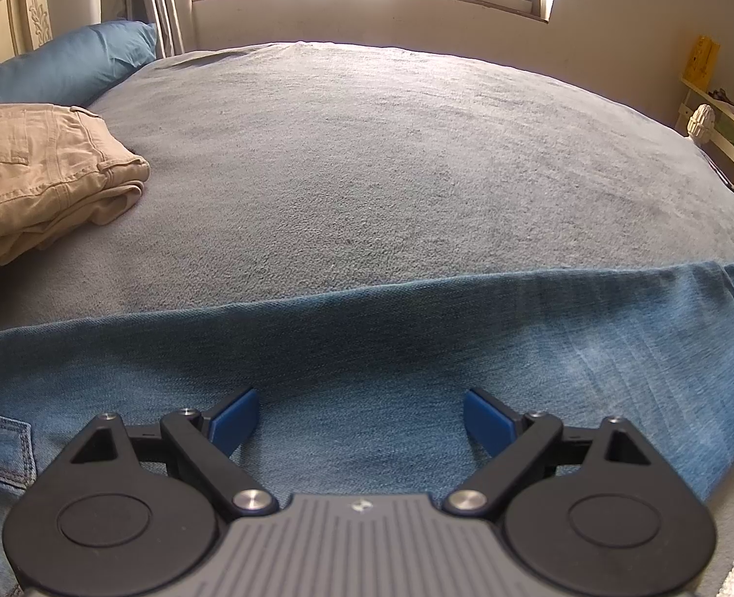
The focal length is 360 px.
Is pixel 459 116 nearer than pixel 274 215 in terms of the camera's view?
No

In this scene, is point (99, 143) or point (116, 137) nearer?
point (99, 143)

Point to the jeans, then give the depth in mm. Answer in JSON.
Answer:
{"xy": [357, 356], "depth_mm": 165}

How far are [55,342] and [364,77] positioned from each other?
0.50 metres

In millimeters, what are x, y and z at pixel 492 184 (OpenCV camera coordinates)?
(107, -98, 288)

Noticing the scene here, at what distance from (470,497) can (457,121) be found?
0.40 m

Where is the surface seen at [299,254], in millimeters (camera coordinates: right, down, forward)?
(-41, -27, 218)

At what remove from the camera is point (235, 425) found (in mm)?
120

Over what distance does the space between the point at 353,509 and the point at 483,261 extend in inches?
7.60

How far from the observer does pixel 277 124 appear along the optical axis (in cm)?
34.3

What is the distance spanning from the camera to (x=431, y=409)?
6.15 inches

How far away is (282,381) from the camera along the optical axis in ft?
0.52

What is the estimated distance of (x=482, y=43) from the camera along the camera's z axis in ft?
3.69

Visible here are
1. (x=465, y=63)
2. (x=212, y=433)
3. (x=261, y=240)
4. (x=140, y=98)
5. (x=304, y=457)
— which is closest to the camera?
(x=212, y=433)

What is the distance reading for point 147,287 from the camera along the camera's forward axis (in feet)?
0.65

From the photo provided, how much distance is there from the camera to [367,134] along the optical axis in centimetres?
33.2

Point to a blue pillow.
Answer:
[65,67]

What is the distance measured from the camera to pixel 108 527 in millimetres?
43

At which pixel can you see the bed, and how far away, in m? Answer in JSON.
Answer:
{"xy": [357, 169], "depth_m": 0.286}

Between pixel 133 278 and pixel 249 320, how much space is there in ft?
0.36
